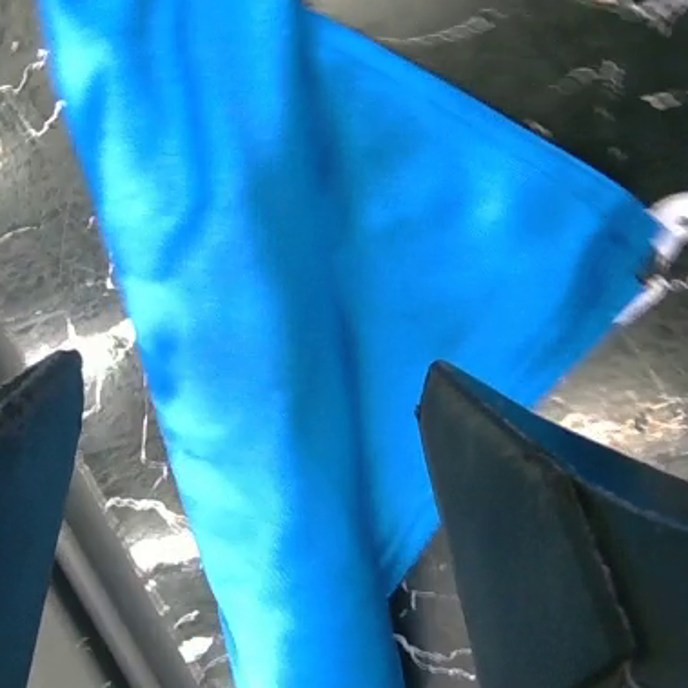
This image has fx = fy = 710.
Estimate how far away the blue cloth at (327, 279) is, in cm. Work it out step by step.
True size ~ 12.4 cm
Endpoints: (139, 336), (624, 191)
Size in pixels = sqrt((624 - 139)**2 + (336 - 191)**2) = 506 px
Depth = focal length * true size / size in pixels = 710 * 12.4 / 506 = 17.4 cm
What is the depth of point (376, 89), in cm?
17.4
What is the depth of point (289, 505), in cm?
18.9
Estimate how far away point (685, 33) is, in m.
0.150
